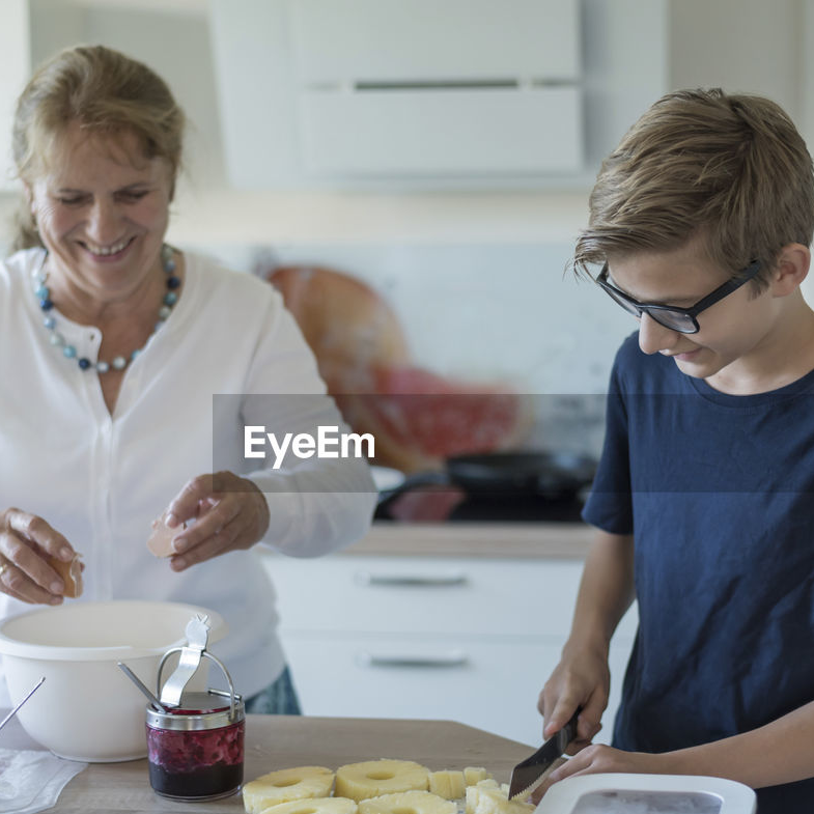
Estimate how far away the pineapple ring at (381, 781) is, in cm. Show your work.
Endpoints: (335, 786), (429, 772)
Actual span ≈ 8.9 cm
Span in pixels = √((429 - 335)² + (786 - 772)²) = 95 px
Focal length ≈ 1270 px
Depth = focal length · actual span / span in pixels = 1270 · 8.9 / 95 = 119.0 cm
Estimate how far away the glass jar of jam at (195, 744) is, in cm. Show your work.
Endpoints: (193, 691), (193, 800)
Actual span ≈ 10.0 cm
Span in pixels = 800 - 691 = 109 px
Depth = focal length · actual span / span in pixels = 1270 · 10.0 / 109 = 116.5 cm
